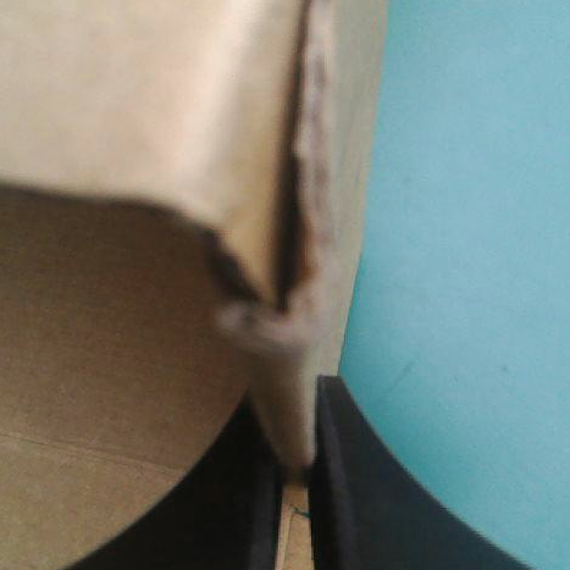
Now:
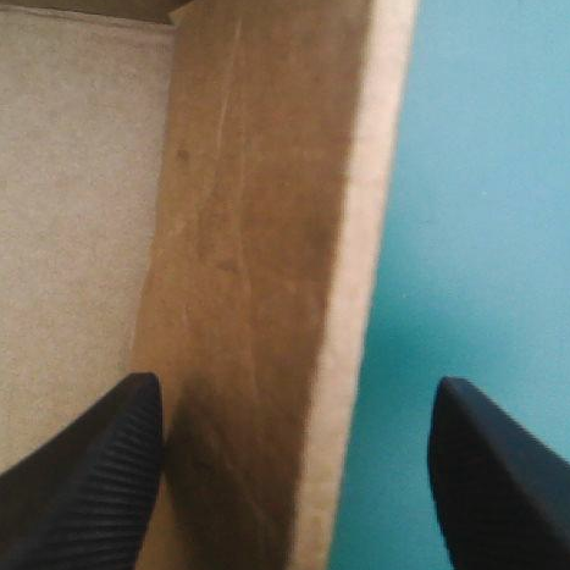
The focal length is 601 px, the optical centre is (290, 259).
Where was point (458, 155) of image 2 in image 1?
[568, 79]
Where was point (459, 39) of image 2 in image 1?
out of view
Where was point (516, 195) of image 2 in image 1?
out of view
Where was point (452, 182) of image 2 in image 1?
[563, 94]
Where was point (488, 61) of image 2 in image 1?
out of view
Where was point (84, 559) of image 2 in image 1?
on the gripper
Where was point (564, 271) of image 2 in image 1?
out of view
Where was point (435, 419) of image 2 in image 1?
on the gripper
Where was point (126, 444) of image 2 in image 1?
on the gripper
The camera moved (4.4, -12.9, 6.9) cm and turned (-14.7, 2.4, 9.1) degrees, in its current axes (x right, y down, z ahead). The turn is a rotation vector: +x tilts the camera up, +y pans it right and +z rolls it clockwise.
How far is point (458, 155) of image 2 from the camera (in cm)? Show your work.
Same point in image 1: (568, 79)
Lens distortion: small
Corrected for the turn = (568, 79) rotated by (14.7, -2.4, -9.1) degrees = (524, -149)
Shift in y = -149 - 155 = -304 px
Pixels from centre = -149 - 259 = -408 px
Depth = (focal length * move down - pixels from centre * move ahead) / shift = (601 * (-12.9) - (-408) * 6.9) / (-304) = (-7752.9 - (-2815.2)) / (-304) = -4937.7 / (-304) = 16.2 cm
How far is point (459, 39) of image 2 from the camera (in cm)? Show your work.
Same point in image 1: out of view, so can't triangulate
Estimated depth ~ 16.4 cm
